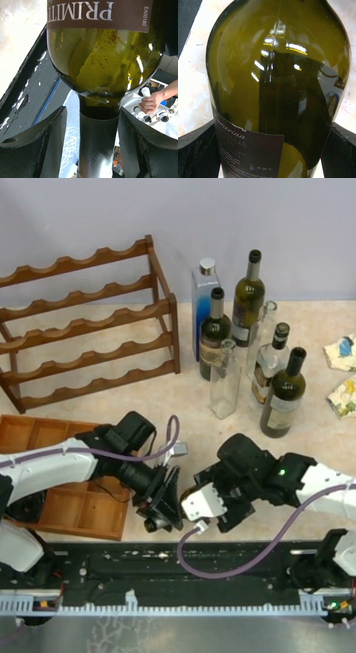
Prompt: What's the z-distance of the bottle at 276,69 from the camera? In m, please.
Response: 0.062 m

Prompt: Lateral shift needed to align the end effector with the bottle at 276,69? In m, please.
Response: Right by 0.003 m

